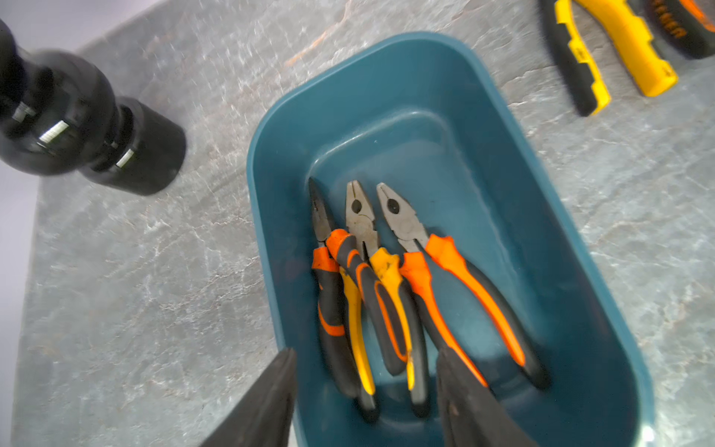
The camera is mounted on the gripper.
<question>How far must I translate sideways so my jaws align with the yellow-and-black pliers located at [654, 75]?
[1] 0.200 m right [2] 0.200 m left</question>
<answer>[1]</answer>
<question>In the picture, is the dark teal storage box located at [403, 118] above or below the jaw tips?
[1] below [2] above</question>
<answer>[2]</answer>
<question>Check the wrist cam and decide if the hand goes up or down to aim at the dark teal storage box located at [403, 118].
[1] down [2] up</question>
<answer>[2]</answer>
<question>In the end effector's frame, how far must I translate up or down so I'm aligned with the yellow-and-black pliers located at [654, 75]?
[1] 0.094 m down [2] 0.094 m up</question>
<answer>[2]</answer>
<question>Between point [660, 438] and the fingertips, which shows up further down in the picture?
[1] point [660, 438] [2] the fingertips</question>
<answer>[1]</answer>
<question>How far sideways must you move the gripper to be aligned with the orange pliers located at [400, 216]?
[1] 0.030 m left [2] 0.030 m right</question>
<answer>[2]</answer>
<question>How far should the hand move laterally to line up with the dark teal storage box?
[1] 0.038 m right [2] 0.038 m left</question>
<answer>[1]</answer>
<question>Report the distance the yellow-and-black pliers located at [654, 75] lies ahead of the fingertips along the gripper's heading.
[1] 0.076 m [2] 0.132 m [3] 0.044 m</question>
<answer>[2]</answer>
